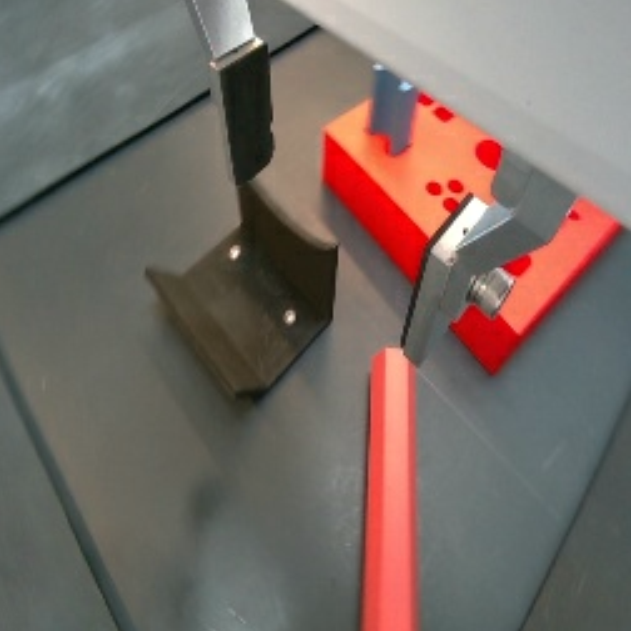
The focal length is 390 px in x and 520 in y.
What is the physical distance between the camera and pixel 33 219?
389 millimetres

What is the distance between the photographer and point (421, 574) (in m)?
0.262

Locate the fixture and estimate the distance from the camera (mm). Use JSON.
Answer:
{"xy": [246, 309], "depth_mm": 341}

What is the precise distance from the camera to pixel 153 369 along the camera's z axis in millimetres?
321

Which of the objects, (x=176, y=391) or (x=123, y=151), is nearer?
(x=176, y=391)

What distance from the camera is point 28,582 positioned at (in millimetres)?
223

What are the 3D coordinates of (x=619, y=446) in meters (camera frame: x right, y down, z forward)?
(0.226, 0.073, 0.292)

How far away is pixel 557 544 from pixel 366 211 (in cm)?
25.4

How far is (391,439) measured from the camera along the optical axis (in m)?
0.271

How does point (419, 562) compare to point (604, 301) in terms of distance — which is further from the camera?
point (604, 301)

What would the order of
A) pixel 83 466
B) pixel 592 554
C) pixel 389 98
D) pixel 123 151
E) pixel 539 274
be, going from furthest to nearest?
1. pixel 123 151
2. pixel 389 98
3. pixel 539 274
4. pixel 83 466
5. pixel 592 554

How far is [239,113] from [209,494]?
20.5cm

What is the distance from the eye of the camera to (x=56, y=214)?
1.288ft

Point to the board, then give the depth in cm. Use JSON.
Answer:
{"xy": [396, 209], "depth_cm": 34.5}

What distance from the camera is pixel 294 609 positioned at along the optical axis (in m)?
0.250

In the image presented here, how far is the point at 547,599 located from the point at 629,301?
0.238m

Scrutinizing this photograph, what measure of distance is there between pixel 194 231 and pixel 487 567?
0.329 metres

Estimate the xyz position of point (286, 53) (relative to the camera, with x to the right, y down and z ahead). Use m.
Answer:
(-0.040, -0.270, 0.534)

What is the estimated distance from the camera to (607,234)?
1.102 ft
